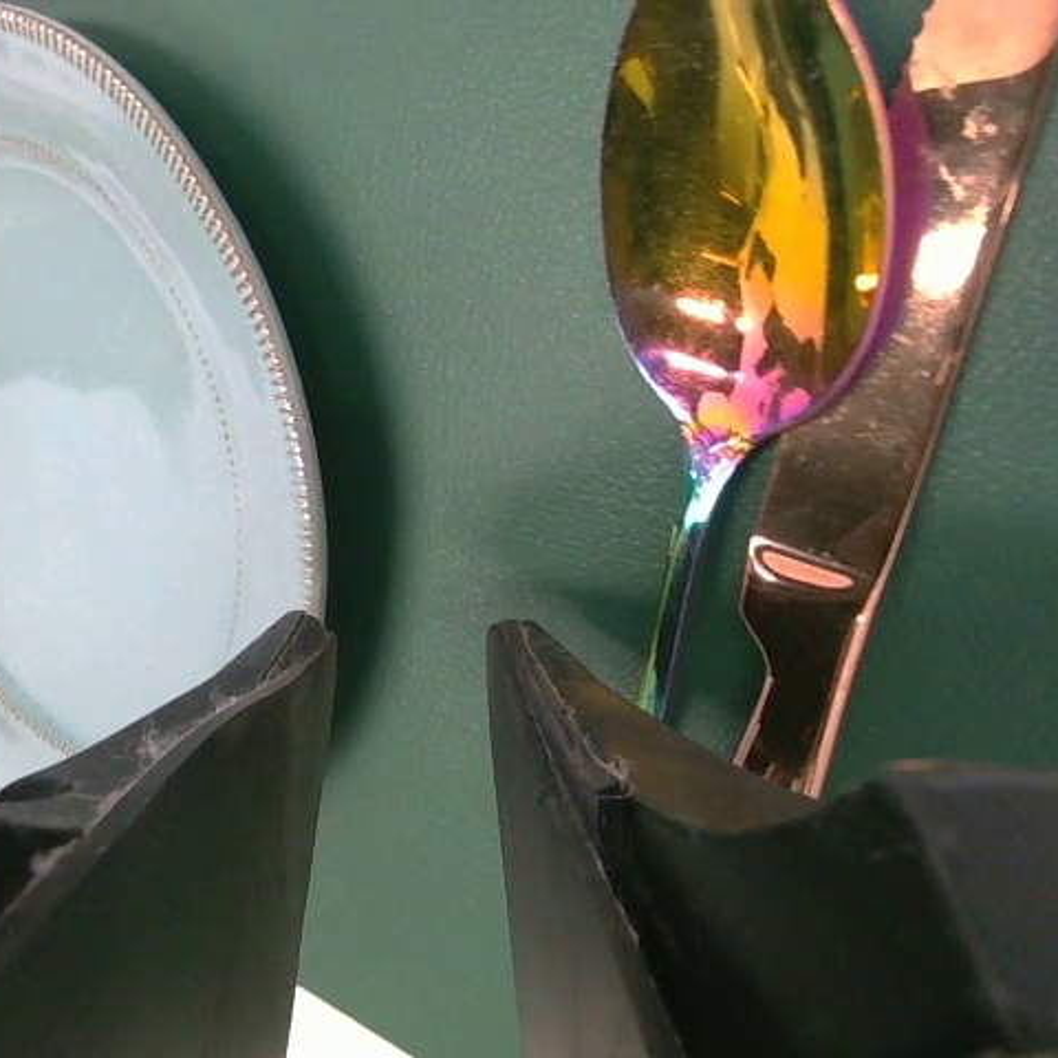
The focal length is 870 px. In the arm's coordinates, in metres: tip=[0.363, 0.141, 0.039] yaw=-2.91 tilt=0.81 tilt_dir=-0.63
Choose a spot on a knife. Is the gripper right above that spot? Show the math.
Knife: at (984, 67)
Where the gripper would land: (489, 584)
Error right in the picture ≈ 0.070 m
Error up in the picture ≈ 0.085 m
Picture right, in the arm's axes = (cos(yaw), sin(yaw)) = (cos(-2.91), sin(-2.91)) = (-0.973, -0.230)
Picture up, in the arm's axes = (-sin(yaw), cos(yaw)) = (0.230, -0.973)
Move = error right × picture right + error up × picture up = 0.070 × (-0.973, -0.230) + 0.085 × (0.230, -0.973) = (-0.049, -0.099) m
Goal = tip + move = (0.363, 0.141) + (-0.049, -0.099) = (0.314, 0.042) m
Distance to move = √((-0.049)² + (-0.099)²) = 0.110 m
Lined up (within 0.02 m)? 0.110 ≥ 0.02, so no
